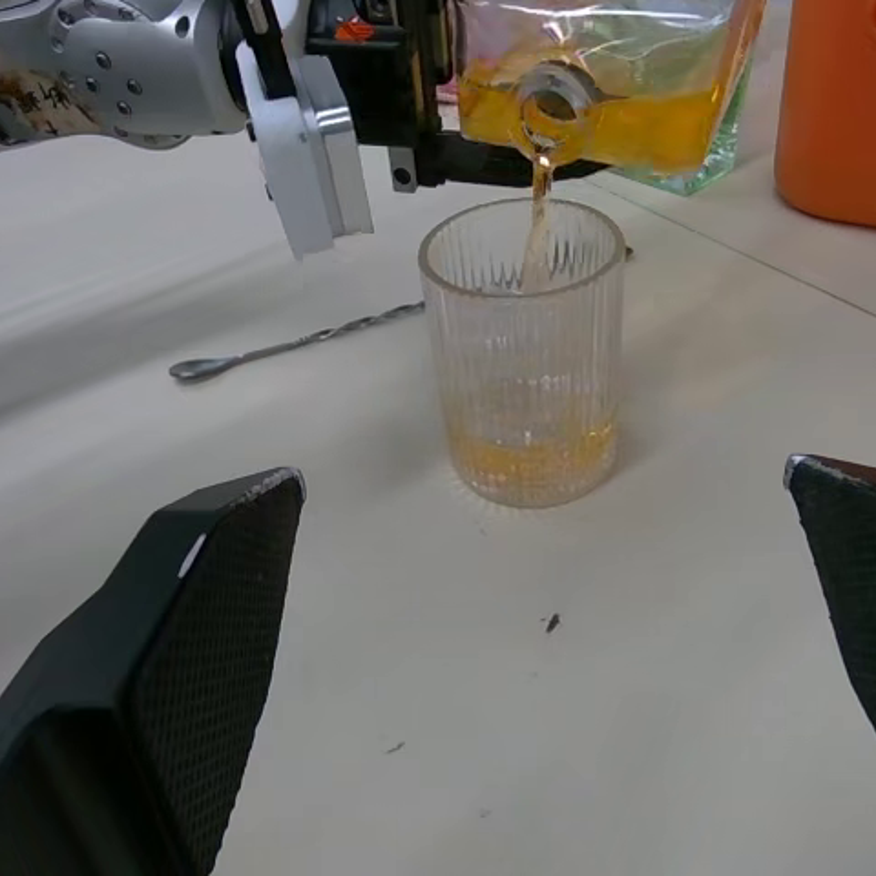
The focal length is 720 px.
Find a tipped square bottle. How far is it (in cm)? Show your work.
Location: (610, 83)
Opposite edges: (458, 91), (734, 91)
Span in the image = 734 − 458 = 276 px
True span ≈ 9.0 cm
Distance = focal length × true span / span in the image = 720 × 9.0 / 276 = 23.5 cm
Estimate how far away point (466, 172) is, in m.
0.27
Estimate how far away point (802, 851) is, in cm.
17.8
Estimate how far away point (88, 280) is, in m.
0.43
